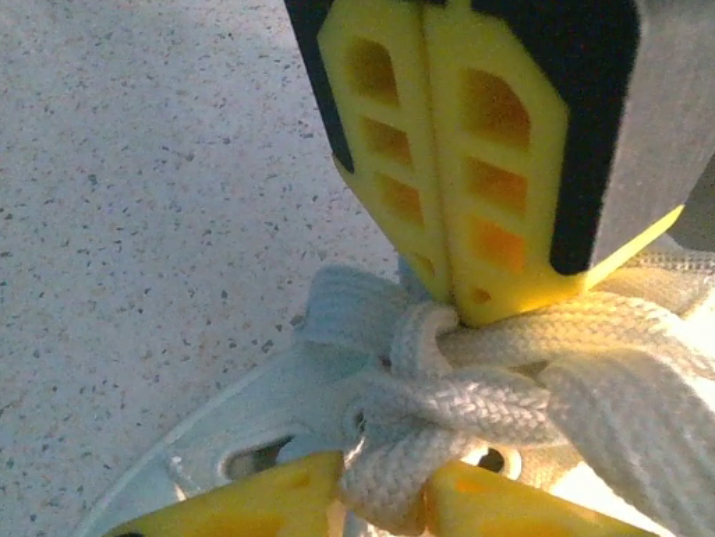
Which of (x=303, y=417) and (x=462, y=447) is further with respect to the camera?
(x=303, y=417)

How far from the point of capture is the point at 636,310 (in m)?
0.080

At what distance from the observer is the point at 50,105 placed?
27.5cm

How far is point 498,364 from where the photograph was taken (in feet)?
0.294

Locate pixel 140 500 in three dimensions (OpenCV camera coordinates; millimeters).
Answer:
(-48, 51, 119)

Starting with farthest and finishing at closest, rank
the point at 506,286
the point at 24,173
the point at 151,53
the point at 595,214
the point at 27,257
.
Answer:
the point at 151,53
the point at 24,173
the point at 27,257
the point at 506,286
the point at 595,214

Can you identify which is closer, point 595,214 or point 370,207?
point 595,214

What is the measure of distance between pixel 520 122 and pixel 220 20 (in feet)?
0.878

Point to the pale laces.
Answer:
(516,401)

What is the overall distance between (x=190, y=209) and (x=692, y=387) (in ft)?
0.650

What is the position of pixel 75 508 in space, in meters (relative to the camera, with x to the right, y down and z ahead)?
(-0.089, 0.076, 0.170)

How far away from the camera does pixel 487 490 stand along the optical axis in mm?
75

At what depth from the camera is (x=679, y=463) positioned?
6.6cm

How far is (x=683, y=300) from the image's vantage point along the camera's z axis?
89 mm

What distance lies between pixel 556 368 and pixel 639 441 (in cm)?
1.6

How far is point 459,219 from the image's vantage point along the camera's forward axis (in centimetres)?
8.2

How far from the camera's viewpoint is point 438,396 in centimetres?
8.1

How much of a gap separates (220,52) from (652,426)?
26.8cm
